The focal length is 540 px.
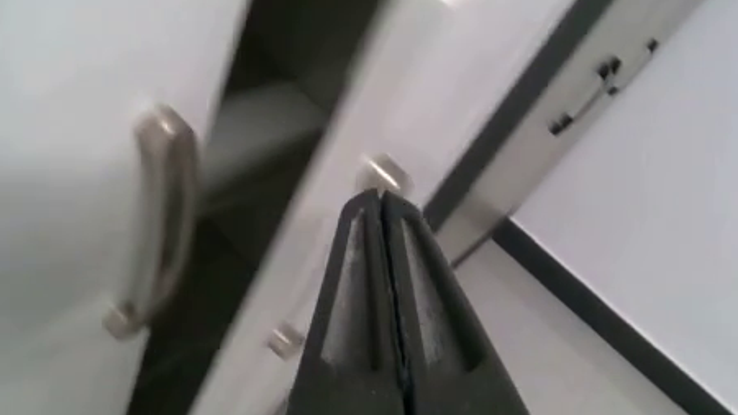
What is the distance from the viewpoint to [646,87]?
87.9cm

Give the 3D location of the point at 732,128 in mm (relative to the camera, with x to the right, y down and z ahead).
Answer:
(550, -119, 845)

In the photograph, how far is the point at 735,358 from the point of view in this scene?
0.96 metres

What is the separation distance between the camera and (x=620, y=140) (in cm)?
93.6

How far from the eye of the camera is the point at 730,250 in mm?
911

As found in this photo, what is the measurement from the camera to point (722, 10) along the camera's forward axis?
0.79 m

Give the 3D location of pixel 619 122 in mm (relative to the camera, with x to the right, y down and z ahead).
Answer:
(416, -142, 924)

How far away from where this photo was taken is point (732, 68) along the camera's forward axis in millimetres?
814

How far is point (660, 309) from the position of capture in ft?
3.31

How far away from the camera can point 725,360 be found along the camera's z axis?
973 millimetres

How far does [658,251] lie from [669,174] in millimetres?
144

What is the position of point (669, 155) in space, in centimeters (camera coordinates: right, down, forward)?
(49.1, -8.5, 90.7)

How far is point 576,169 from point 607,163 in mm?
53

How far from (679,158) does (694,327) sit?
0.32 metres

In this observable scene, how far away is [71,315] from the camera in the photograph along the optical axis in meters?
0.15

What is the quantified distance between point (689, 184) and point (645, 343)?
12.90 inches
